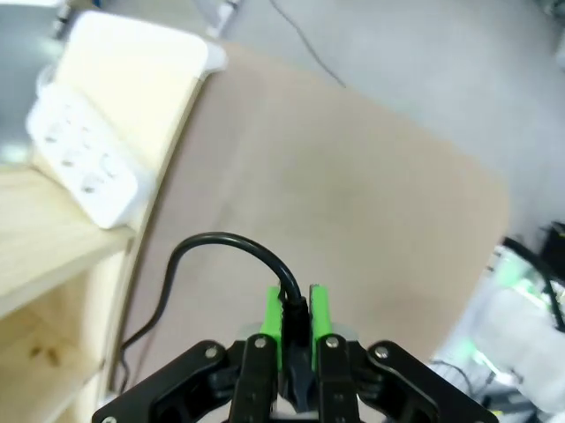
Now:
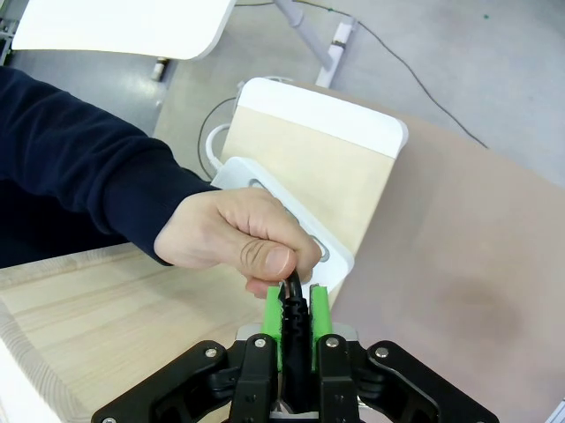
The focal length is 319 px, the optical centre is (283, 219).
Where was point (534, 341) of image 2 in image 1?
[378, 286]
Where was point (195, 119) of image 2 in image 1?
hidden
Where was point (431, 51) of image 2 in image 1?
[323, 15]
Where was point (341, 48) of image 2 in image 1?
[231, 8]
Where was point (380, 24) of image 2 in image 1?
out of view
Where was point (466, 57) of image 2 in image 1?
[359, 23]
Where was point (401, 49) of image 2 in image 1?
[292, 12]
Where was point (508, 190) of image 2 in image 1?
[336, 117]
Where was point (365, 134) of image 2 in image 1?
[173, 55]
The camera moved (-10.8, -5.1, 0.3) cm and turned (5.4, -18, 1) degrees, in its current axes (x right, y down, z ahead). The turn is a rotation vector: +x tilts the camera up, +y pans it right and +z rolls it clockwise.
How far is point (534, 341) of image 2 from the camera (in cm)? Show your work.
In image 1: (378, 286)
Lens distortion: too large to triangulate
Estimated depth ≈ 30.6 cm
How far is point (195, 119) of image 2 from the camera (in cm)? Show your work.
In image 1: hidden, so can't triangulate
Estimated depth ≈ 162.7 cm
